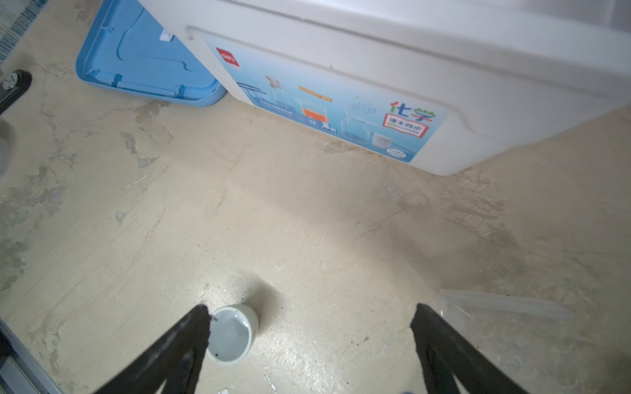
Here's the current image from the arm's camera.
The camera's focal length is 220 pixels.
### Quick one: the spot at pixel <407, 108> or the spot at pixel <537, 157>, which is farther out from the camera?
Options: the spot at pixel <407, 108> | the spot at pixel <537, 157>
the spot at pixel <537, 157>

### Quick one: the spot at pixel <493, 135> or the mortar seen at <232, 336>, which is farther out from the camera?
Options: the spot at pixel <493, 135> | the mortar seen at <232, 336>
the mortar seen at <232, 336>

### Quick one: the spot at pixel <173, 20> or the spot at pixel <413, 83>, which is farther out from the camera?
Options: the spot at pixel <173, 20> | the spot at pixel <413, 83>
the spot at pixel <173, 20>

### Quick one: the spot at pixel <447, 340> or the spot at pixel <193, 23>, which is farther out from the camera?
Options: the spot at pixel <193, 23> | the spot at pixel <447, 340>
the spot at pixel <193, 23>

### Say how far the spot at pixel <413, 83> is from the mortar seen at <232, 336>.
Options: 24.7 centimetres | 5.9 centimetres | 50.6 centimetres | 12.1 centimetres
24.7 centimetres

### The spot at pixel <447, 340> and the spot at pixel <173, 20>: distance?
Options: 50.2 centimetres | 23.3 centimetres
23.3 centimetres

